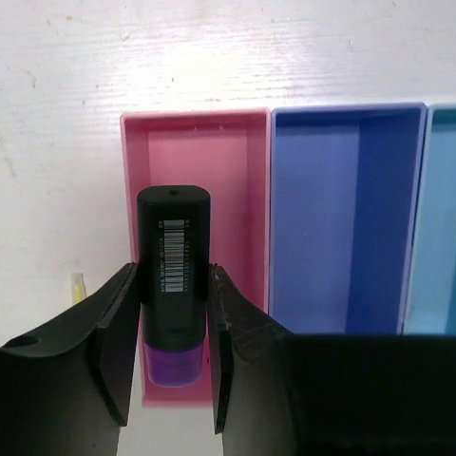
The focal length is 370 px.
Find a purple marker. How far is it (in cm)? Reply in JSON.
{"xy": [172, 213], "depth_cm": 12.4}
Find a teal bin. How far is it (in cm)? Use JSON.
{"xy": [453, 294], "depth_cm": 26.9}
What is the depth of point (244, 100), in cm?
24.7
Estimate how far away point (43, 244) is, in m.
0.276
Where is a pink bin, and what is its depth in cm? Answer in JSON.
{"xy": [212, 151], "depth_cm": 25.3}
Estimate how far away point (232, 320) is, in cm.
8.8
